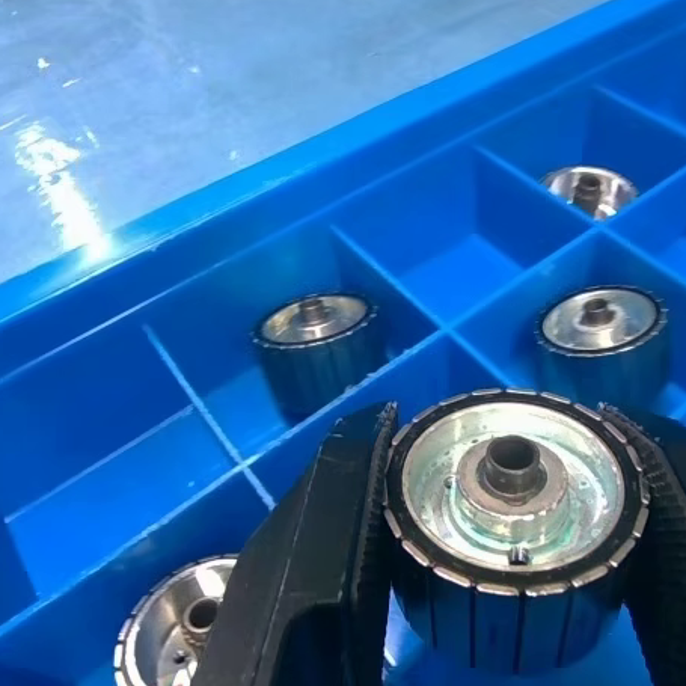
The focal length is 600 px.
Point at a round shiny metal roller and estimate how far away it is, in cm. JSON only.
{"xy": [516, 513], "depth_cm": 7.2}
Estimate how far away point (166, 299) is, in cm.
14.8
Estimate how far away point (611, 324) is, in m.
0.161
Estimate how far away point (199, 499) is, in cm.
12.7
